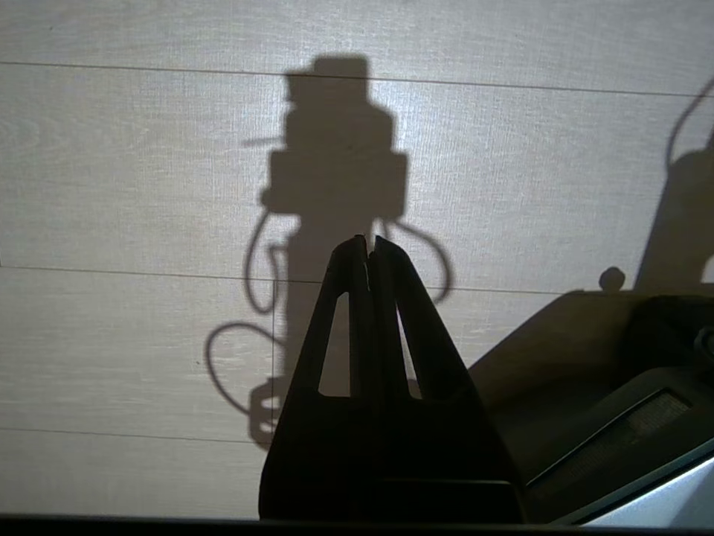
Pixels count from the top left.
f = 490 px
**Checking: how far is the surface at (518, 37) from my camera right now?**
443 millimeters.

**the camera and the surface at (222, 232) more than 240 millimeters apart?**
Yes.

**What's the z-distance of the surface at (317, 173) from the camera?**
466 millimeters.

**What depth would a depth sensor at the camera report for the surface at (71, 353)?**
510 millimeters.

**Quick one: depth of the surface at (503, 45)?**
443 millimeters.

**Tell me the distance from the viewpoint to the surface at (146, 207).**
467 millimeters.

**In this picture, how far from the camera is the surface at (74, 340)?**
505 millimeters.

